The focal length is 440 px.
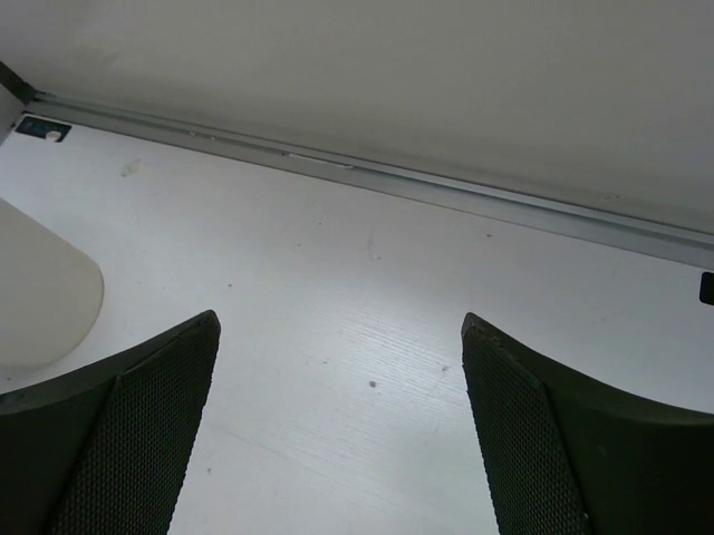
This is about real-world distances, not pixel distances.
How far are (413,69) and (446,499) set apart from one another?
39.2 centimetres

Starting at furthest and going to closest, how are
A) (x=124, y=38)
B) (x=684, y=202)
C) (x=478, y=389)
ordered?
(x=124, y=38) > (x=684, y=202) > (x=478, y=389)

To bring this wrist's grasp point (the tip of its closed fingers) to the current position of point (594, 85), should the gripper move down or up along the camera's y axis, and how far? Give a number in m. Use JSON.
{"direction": "up", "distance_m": 0.165}

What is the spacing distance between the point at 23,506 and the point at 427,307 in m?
0.418

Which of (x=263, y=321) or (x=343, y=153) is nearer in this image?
(x=263, y=321)

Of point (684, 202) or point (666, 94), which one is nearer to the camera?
point (666, 94)

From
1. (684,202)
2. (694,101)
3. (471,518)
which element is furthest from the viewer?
(684,202)

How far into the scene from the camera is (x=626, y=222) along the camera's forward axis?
0.461 m

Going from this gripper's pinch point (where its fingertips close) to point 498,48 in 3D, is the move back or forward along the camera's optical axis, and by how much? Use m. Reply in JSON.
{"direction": "forward", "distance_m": 0.193}

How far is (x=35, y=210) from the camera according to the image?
24.87 inches

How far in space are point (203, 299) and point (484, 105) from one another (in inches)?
14.72

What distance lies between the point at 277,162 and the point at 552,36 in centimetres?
36.6

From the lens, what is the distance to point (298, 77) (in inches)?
18.30

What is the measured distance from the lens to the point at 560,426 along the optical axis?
75 mm

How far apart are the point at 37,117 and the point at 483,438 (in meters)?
0.875

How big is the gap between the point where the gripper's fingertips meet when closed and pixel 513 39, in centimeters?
29.4

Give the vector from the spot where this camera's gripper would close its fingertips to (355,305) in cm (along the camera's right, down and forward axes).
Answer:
(0.4, 1.8, 33.2)

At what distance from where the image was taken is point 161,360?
107 mm

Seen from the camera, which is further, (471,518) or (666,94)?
(471,518)

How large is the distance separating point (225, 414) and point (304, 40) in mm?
384

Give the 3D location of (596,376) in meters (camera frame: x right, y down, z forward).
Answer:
(0.226, 0.097, 0.410)

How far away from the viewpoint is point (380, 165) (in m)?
0.549

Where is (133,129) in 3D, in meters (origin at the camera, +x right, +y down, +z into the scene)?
(-0.342, -0.221, 0.662)

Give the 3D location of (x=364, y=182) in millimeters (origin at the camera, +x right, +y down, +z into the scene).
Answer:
(8, -114, 543)

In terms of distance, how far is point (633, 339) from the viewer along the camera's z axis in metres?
0.416

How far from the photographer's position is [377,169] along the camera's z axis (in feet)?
1.797

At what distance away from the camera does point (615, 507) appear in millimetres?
63
